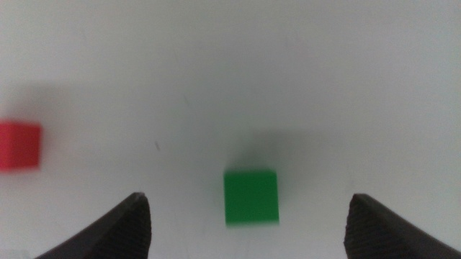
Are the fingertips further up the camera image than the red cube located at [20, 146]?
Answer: no
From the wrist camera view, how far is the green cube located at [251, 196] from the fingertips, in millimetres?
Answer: 180 millimetres
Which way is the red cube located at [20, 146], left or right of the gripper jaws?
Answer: left
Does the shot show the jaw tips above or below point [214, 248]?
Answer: above
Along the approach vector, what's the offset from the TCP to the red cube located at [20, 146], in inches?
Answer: 7.1 inches
